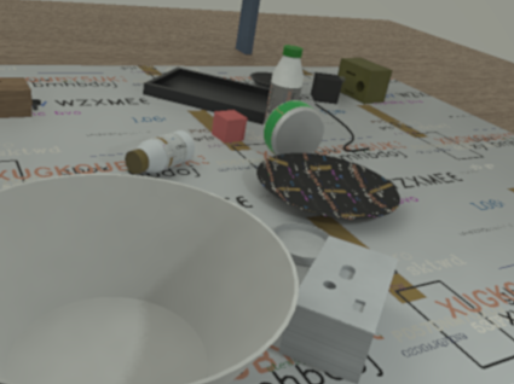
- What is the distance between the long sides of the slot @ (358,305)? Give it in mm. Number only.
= 8
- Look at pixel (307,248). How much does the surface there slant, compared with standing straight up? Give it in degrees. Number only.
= 90
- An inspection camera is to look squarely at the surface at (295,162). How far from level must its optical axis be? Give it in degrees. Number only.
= 64
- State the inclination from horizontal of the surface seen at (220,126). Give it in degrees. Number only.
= 90
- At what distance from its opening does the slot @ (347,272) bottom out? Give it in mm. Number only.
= 5
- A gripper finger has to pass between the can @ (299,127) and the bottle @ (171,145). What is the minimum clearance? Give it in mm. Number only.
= 111
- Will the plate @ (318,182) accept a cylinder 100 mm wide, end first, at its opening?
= Yep.
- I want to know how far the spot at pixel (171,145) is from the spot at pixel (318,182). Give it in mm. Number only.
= 203
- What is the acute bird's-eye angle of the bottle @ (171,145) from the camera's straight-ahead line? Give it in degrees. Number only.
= 31
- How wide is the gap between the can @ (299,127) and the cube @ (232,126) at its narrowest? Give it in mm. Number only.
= 52
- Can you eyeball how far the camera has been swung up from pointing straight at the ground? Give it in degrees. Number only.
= 64
